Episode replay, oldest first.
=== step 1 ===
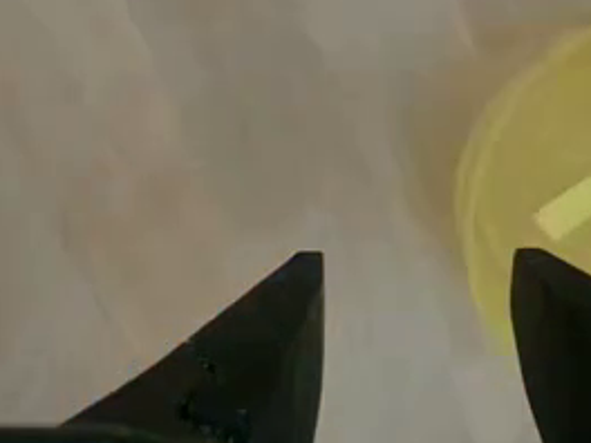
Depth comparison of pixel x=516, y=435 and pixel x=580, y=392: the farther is pixel x=516, y=435.
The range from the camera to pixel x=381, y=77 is 20.8 cm.
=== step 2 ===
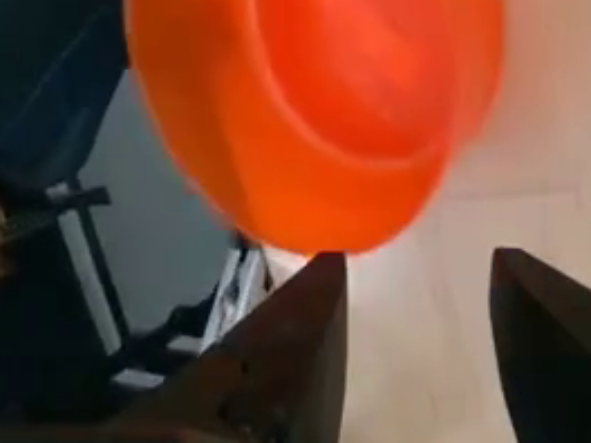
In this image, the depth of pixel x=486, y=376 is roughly 23.5 cm.
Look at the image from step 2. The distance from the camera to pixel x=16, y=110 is 48.5 cm.
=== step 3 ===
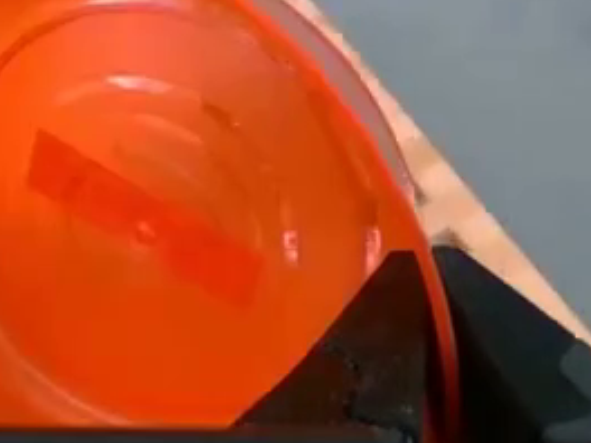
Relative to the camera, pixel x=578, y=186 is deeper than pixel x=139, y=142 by 127.7 cm.
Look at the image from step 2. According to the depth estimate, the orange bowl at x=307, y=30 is 22.9 cm from the camera.
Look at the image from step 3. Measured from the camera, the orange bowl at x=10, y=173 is 14.7 cm away.
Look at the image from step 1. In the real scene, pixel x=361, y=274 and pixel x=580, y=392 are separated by 14.3 cm, point to point.
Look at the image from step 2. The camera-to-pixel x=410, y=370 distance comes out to 26.0 cm.
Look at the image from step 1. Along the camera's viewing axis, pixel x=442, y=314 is 22.8 cm out.
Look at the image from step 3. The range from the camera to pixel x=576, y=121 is 149.2 cm.
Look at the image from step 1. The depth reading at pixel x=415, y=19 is 20.4 cm.
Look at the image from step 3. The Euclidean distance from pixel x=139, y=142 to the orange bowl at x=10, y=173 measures 2.9 cm.
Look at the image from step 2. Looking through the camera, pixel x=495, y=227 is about 21.1 cm away.
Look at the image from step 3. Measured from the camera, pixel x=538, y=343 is 7.4 cm away.
